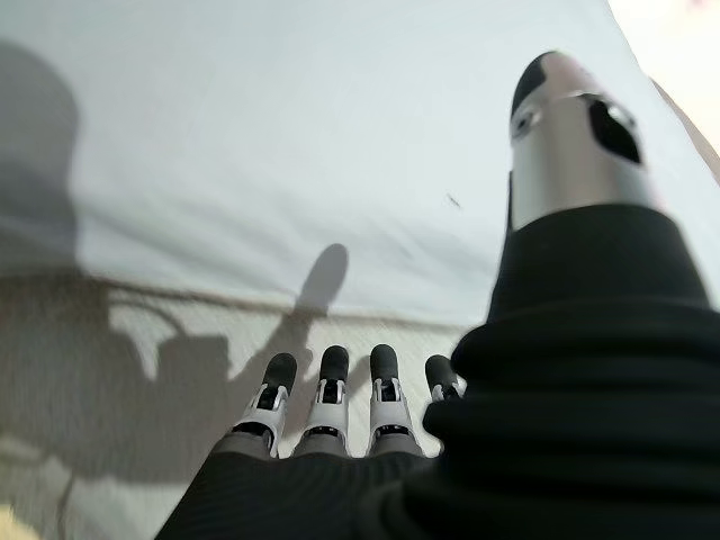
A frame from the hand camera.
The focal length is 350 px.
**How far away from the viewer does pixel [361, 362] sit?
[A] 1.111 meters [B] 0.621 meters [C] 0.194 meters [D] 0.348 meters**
[C]

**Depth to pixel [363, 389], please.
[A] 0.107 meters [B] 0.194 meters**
[B]

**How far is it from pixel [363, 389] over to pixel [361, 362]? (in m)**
0.015 meters

